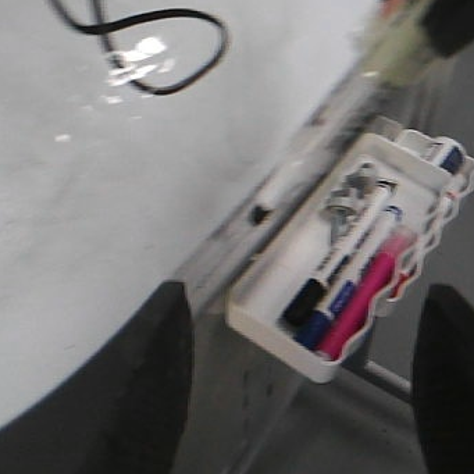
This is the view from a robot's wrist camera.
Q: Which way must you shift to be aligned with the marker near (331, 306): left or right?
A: right
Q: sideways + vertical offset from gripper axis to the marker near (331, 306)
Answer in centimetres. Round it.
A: right 2; down 20
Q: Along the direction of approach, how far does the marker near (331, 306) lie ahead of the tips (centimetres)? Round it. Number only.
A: 29
